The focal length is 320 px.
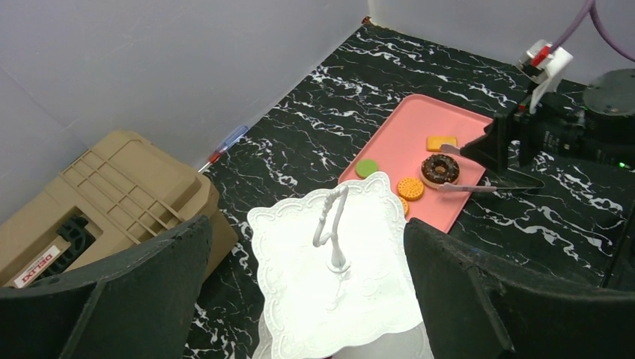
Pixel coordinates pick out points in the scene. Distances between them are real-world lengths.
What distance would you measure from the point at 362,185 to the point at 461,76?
574 millimetres

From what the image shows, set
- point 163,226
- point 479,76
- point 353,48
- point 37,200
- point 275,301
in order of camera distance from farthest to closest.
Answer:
1. point 353,48
2. point 479,76
3. point 37,200
4. point 163,226
5. point 275,301

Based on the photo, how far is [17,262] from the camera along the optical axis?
410mm

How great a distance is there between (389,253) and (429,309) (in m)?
0.174

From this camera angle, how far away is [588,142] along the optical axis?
1.216ft

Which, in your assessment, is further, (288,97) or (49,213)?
(288,97)

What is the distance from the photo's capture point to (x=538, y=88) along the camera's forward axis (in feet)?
1.301

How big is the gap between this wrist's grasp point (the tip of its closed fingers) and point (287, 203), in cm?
17.5

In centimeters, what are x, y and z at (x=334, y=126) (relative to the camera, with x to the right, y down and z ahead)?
(5.1, -12.8, 73.2)

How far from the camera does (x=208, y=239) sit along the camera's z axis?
14.6 cm

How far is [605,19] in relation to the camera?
601 millimetres

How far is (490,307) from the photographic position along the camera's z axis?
78mm

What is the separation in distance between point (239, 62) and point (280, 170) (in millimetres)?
253

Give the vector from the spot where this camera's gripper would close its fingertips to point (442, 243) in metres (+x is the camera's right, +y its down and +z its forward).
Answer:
(0.046, 0.003, -0.042)

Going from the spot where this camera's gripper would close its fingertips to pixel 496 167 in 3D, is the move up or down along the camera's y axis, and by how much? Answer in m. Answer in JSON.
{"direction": "up", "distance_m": 0.040}

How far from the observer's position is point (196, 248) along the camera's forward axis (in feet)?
0.426

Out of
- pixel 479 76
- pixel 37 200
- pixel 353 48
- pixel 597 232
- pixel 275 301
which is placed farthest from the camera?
pixel 353 48

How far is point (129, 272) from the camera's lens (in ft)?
0.270

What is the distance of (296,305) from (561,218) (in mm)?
500

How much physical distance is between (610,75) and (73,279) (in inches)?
18.28

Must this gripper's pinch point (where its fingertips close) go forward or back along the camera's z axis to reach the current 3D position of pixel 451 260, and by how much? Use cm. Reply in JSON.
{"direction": "back", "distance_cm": 5.0}

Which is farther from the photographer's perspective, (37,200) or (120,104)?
(120,104)

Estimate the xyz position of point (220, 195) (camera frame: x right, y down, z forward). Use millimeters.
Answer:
(-191, 27, 679)

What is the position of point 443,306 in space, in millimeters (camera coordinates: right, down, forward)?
(43, 40, 105)

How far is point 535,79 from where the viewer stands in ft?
1.291

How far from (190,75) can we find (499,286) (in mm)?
666

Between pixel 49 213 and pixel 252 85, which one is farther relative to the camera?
pixel 252 85
